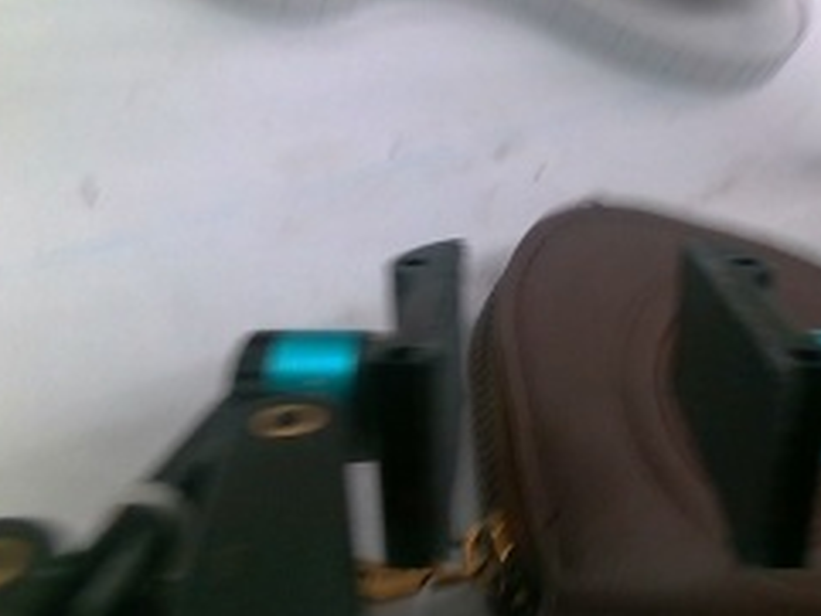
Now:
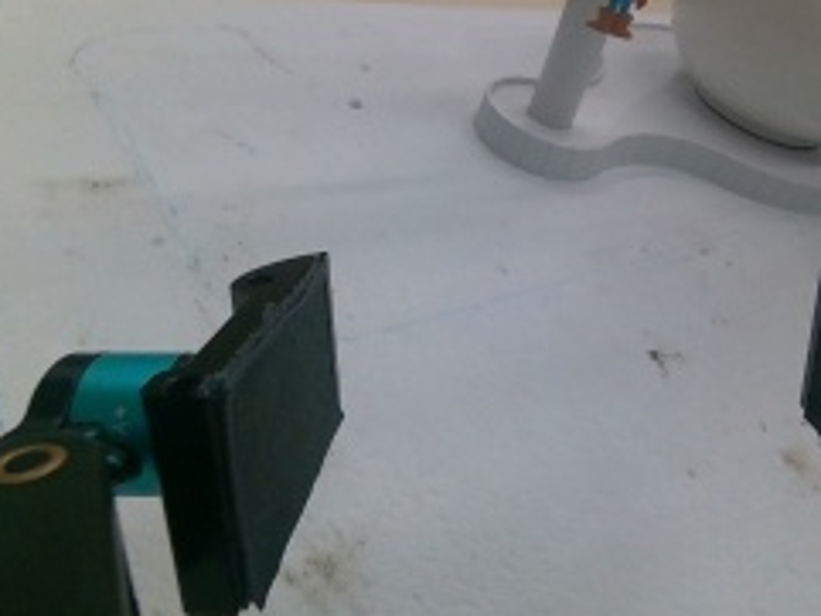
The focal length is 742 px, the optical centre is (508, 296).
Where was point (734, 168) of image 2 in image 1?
[581, 13]
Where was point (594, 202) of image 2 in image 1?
[330, 61]
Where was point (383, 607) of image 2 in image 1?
out of view
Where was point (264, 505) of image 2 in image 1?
on the gripper
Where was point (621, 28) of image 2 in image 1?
out of view
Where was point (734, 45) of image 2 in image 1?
out of view
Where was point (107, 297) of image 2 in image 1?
out of view
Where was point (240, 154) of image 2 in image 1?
out of view
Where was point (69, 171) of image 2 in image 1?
out of view
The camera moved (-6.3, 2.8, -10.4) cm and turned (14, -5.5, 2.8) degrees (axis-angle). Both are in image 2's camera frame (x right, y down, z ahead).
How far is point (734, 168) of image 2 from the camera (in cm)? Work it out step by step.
In image 1: (581, 13)
Lens distortion: small
Corrected for the turn = (581, 13) rotated by (-14, 5.5, -2.8) degrees = (638, 200)
Disparity in x = 638 − 734 = -96 px
Pixels from centre = 638 − 508 = 130 px
Depth = (focal length × move right − pixels from centre × move ahead) ÷ disparity = (742 × (-6.3) − 130 × (-10.4)) ÷ (-96) = (-4674.6 − (-1352)) ÷ (-96) = -3322.6 ÷ (-96) = 34.6 cm
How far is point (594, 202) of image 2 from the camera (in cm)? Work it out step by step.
In image 1: (330, 61)
Lens distortion: small
Corrected for the turn = (330, 61) rotated by (-14, 5.5, -2.8) degrees = (404, 259)
Disparity in x = 404 − 594 = -190 px
Pixels from centre = 404 − 508 = -104 px
Depth = (focal length × move right − pixels from centre × move ahead) ÷ disparity = (742 × (-6.3) − (-104) × (-10.4)) ÷ (-190) = (-4674.6 − 1081.6) ÷ (-190) = -5756.2 ÷ (-190) = 30.3 cm
